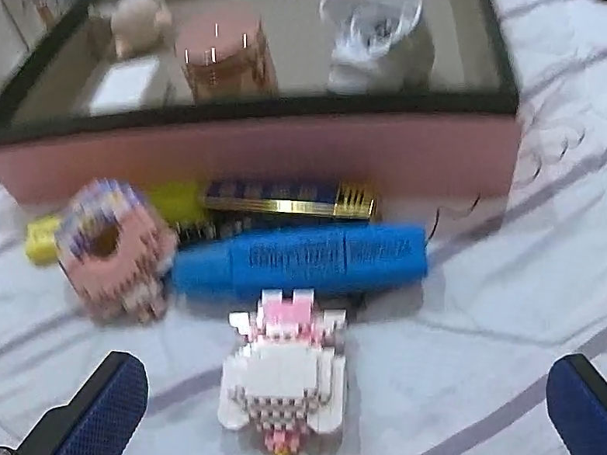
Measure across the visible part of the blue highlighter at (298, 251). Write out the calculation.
True size: about 2.3 cm
Opposite edges: (297, 229), (300, 288)
Size in the image = sqrt((300 - 297)^2 + (288 - 229)^2) = 59 px
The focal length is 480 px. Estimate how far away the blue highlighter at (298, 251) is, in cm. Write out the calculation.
Distance = focal length * true size / size in the image = 480 * 2.3 / 59 = 18.7 cm
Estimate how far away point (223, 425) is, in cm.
15.0
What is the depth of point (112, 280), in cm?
18.6
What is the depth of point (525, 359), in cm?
16.4
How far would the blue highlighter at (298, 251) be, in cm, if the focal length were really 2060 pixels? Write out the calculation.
Distance = focal length * true size / size in the image = 2060 * 2.3 / 59 = 80.3 cm
